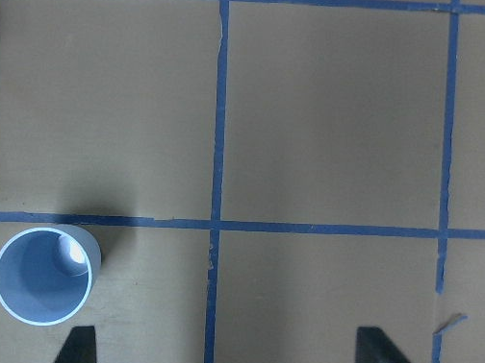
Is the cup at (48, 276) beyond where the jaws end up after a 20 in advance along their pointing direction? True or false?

False.

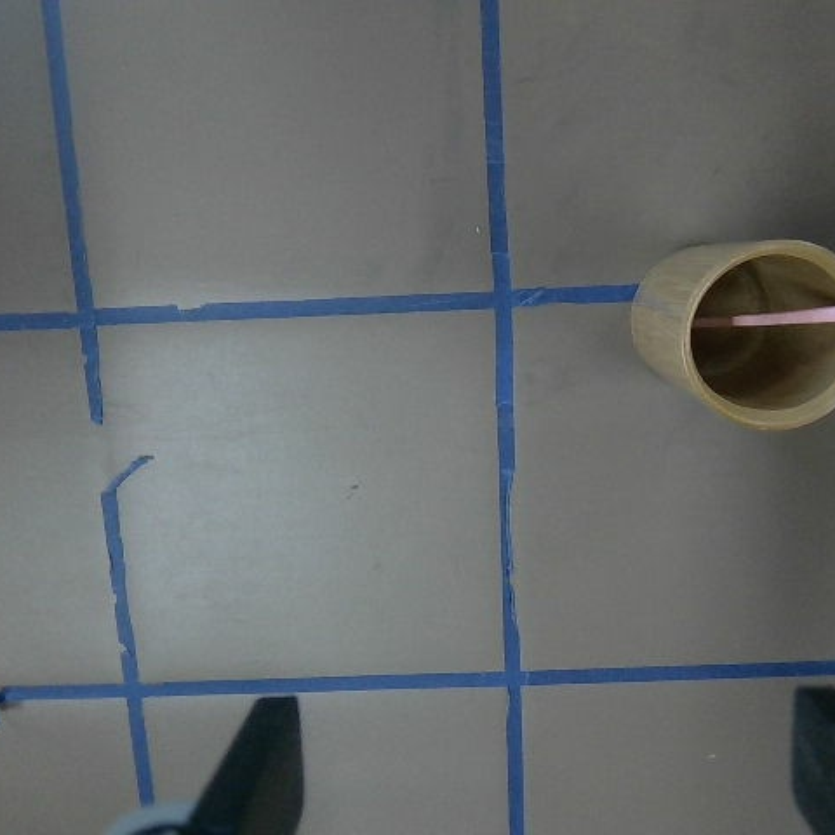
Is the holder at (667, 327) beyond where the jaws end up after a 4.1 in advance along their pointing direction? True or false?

True.

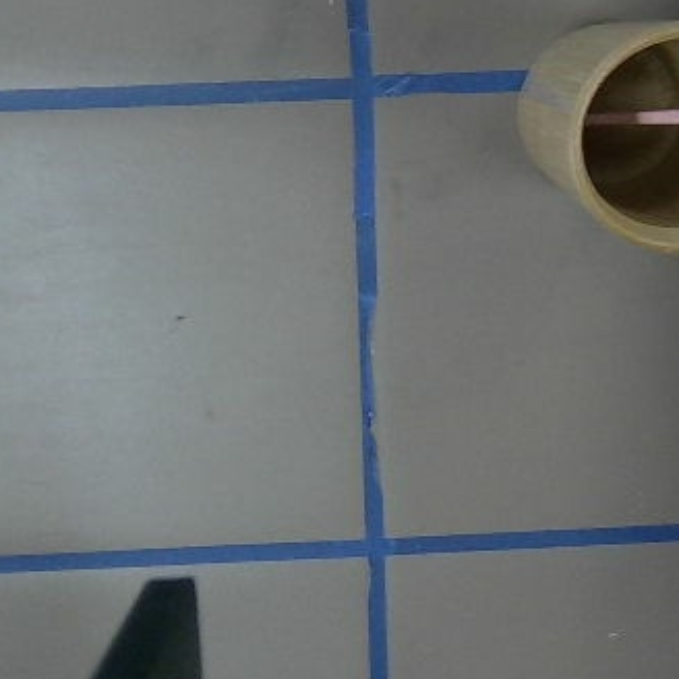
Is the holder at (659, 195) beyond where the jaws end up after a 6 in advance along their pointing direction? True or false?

True.

